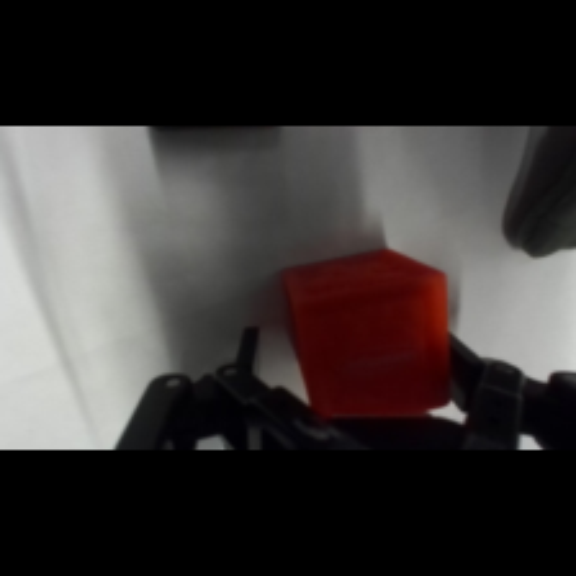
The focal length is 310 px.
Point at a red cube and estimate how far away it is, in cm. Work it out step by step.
Pixel: (371, 330)
Edges: (297, 348), (445, 325)
Size in the image = sqrt((445 - 297)**2 + (348 - 325)**2) = 150 px
Actual size ~ 5.4 cm
Distance from the camera = focal length * actual size / size in the image = 310 * 5.4 / 150 = 11.2 cm
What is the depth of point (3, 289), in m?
0.14
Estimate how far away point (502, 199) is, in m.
0.15
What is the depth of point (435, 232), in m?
0.15
